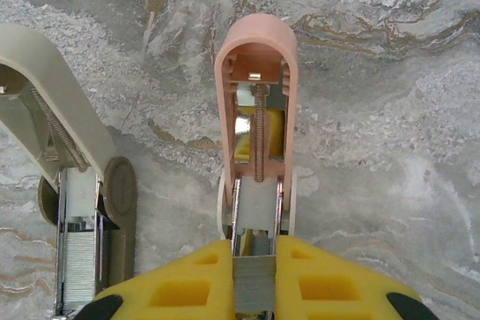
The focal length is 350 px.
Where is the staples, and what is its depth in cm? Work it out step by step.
Location: (253, 279)
Edge pixels: (254, 256), (254, 311)
Span in the image = 311 - 256 = 55 px
Physical span ≈ 1.7 cm
Depth = focal length · physical span / span in the image = 350 · 1.7 / 55 = 10.8 cm
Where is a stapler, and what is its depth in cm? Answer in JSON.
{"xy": [256, 83], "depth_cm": 9.5}
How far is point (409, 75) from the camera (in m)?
0.151
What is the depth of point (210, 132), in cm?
15.2
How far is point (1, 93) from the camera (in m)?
0.092
